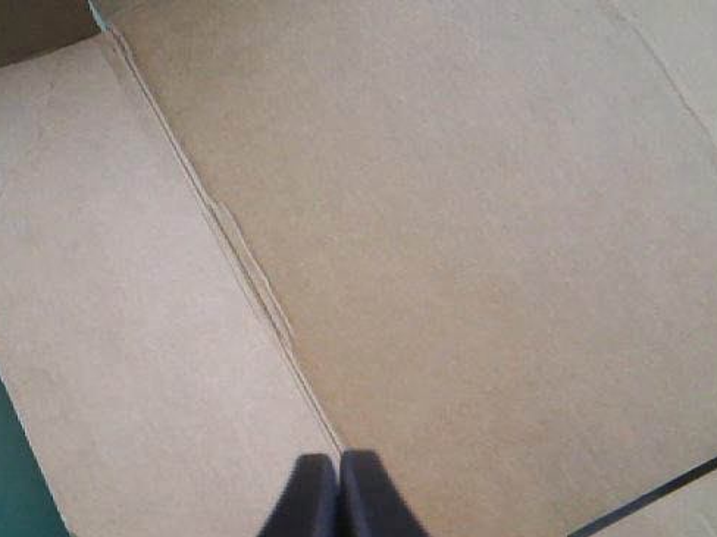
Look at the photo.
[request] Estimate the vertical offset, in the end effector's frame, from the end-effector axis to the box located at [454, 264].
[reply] 2.4 centimeters down
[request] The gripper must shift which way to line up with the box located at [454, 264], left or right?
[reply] Right
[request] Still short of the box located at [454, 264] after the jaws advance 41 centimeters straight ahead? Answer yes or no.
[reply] No
